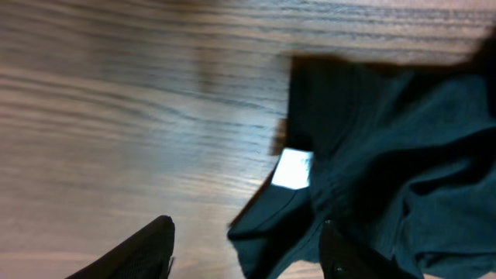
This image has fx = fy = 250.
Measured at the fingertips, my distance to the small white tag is 54 mm.
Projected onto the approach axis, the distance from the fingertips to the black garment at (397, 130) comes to 44 mm.
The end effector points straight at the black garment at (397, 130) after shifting 75 mm to the right and 21 mm up.
